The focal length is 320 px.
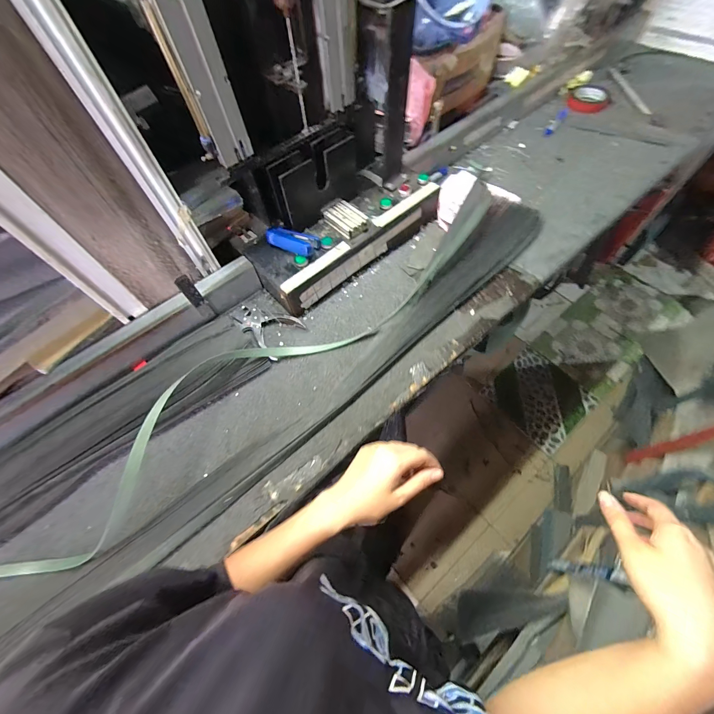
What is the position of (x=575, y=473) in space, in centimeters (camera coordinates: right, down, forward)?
(90.0, 47.9, 129.8)

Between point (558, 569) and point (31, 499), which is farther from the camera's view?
point (558, 569)

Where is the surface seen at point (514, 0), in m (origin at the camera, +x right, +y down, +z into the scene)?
(0.433, -0.982, 0.868)

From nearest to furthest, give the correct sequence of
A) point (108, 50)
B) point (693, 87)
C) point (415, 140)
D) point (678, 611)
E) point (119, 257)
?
point (678, 611), point (108, 50), point (119, 257), point (415, 140), point (693, 87)

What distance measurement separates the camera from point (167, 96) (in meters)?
0.506

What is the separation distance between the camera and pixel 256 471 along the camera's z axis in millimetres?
523

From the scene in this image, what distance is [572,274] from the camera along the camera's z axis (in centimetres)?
179.8

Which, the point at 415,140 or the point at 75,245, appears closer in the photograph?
the point at 75,245

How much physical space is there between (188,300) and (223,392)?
0.196 metres

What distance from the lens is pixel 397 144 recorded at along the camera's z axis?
26.71 inches

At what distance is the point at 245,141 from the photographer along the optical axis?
0.508 metres

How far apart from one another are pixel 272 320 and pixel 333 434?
0.279 meters

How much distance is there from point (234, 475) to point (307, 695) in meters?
0.374

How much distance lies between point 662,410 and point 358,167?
121.6 cm

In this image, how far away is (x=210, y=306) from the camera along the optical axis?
2.141 feet

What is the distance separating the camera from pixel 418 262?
74.4cm

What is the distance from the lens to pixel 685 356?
121.7 centimetres

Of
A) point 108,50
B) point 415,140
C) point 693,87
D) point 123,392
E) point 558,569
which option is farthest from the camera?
point 693,87

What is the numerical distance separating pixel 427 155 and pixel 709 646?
0.935 m

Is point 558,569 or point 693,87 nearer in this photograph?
point 558,569

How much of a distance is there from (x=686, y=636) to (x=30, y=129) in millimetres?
768

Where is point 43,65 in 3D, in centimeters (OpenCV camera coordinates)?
(-33.5, -31.1, 33.7)

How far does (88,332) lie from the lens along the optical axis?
1.968 feet
